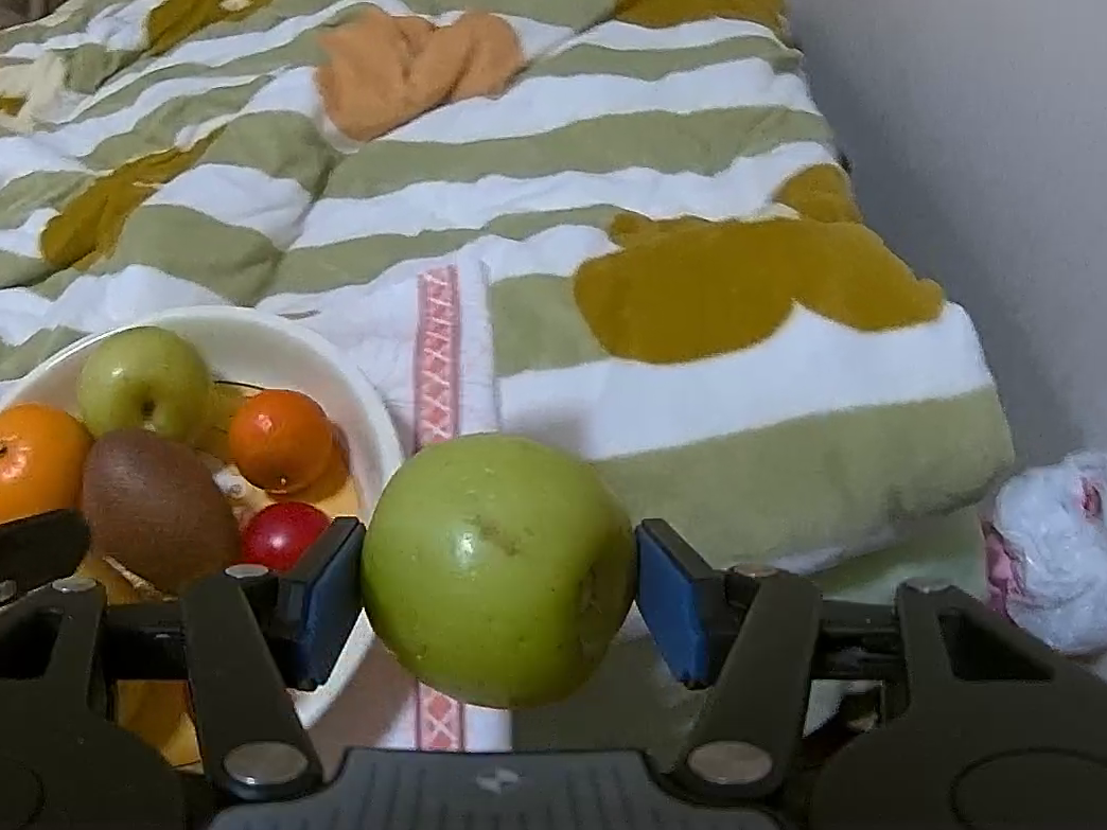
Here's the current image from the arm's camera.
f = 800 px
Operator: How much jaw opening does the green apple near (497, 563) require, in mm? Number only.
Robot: 44
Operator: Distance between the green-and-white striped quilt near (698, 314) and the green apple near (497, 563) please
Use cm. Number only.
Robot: 35.5
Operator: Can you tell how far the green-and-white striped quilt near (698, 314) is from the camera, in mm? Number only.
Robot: 446
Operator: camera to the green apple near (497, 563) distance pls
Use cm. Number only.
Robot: 11.4
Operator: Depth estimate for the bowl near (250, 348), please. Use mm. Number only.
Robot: 306
